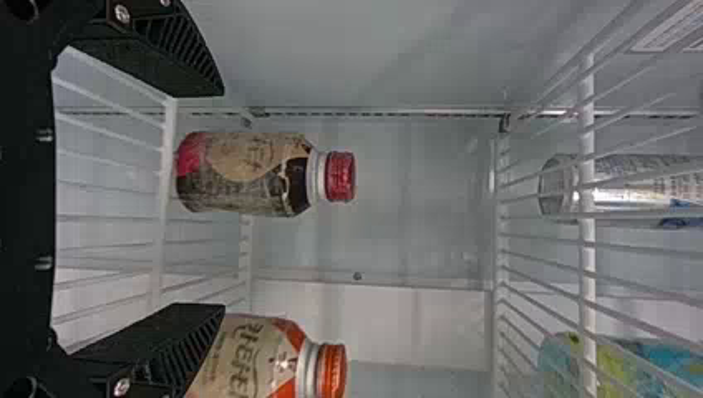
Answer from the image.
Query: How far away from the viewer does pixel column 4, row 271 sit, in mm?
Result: 67 millimetres
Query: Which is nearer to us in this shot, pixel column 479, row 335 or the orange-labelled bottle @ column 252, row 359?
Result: The orange-labelled bottle @ column 252, row 359
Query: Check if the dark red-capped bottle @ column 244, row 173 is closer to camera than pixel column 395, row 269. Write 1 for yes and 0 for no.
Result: 1
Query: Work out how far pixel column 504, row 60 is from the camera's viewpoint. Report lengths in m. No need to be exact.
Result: 0.26 metres
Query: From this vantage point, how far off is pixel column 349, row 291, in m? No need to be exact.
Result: 0.40 metres
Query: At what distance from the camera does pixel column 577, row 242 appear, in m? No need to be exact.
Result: 0.22 metres
